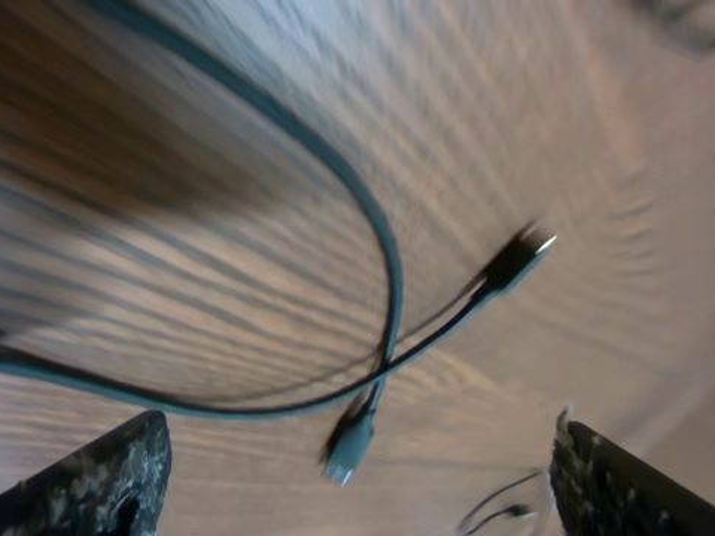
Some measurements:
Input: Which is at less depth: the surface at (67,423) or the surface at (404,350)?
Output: the surface at (67,423)
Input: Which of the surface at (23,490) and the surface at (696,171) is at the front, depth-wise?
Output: the surface at (23,490)
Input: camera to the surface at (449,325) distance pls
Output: 207 millimeters
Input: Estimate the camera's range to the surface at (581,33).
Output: 141 millimeters
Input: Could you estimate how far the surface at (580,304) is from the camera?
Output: 279 millimeters
